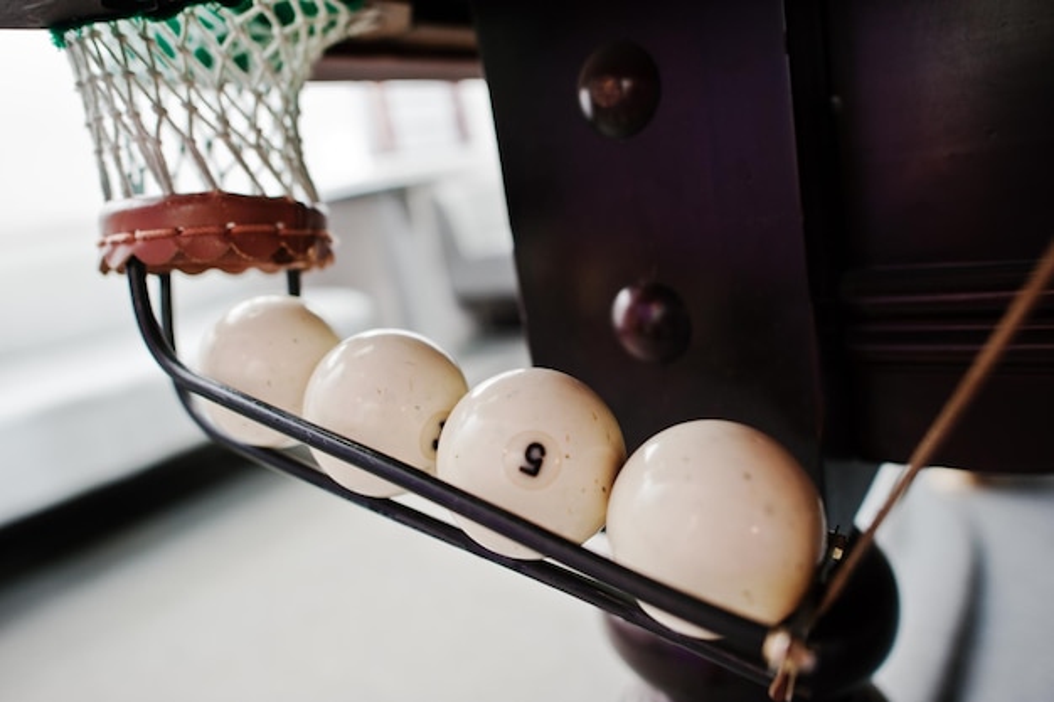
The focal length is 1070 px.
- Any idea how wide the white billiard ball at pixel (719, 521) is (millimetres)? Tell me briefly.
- 68 millimeters
